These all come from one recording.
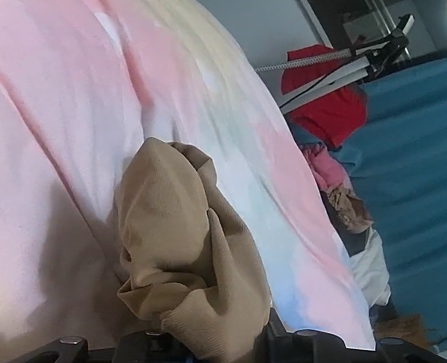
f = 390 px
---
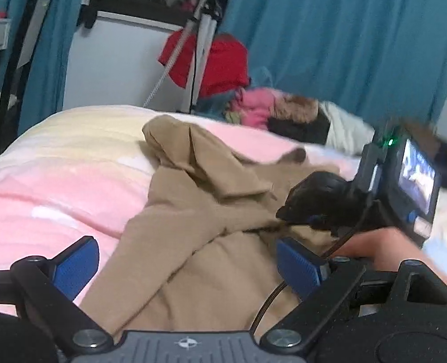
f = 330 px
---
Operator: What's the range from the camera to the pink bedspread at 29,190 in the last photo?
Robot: ~33.6 cm
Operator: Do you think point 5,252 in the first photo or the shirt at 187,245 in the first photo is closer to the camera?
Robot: the shirt at 187,245 in the first photo
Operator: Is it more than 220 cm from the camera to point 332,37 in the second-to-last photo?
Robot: no
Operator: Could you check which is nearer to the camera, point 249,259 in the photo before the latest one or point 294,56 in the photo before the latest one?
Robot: point 249,259 in the photo before the latest one
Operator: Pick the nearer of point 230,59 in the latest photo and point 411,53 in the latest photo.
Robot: point 230,59 in the latest photo
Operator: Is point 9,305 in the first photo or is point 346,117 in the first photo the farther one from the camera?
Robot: point 346,117 in the first photo
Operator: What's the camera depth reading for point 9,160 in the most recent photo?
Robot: ~39.7 cm
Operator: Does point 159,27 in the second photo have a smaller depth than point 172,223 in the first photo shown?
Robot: no
